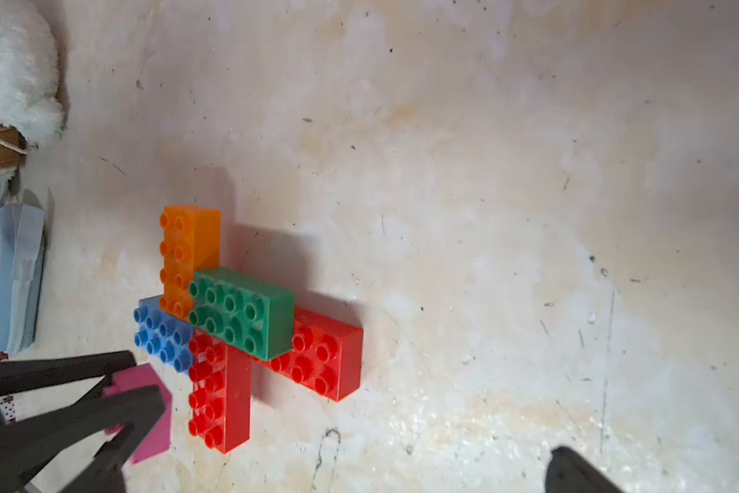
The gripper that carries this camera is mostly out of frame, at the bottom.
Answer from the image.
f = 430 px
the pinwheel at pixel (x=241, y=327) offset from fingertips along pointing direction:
4.8 inches
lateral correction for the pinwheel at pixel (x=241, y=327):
Left
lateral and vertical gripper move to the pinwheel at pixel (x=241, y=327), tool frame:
Left by 1.8 inches, then down by 2.1 inches
